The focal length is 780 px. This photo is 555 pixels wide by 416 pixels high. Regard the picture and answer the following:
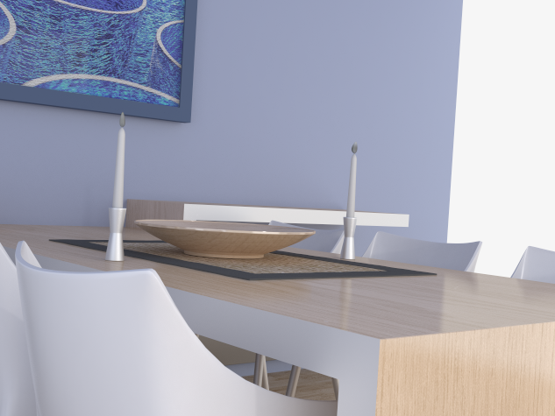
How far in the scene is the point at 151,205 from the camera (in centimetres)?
319

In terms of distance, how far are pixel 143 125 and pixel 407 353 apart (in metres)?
2.55

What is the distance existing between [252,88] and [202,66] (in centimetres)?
30

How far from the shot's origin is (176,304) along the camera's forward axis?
4.46 feet

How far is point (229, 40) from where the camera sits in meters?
3.65

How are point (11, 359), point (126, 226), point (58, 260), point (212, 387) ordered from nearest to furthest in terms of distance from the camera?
point (212, 387)
point (11, 359)
point (58, 260)
point (126, 226)

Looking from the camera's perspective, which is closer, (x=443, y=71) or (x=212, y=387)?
(x=212, y=387)

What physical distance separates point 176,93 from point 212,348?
117 cm

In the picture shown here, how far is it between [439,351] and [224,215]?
2.11 meters

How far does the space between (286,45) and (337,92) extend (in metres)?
0.41

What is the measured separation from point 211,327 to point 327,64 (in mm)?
2949

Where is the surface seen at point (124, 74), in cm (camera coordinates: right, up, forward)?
(-64, 55, 324)

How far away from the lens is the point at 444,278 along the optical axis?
187 centimetres

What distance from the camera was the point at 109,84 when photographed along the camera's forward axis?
3.20 meters

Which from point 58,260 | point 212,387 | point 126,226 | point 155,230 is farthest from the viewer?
point 126,226

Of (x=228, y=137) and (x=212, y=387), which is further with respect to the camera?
(x=228, y=137)

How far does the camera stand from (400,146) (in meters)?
4.42

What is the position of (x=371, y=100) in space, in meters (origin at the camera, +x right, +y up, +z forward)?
(0.51, 0.59, 4.26)

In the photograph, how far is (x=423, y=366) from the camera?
3.41 ft

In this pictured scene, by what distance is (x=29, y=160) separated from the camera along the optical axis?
3.08 m

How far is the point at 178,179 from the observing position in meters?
3.51

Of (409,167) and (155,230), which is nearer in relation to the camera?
(155,230)

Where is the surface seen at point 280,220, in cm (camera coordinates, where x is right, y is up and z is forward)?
(1, -5, 330)
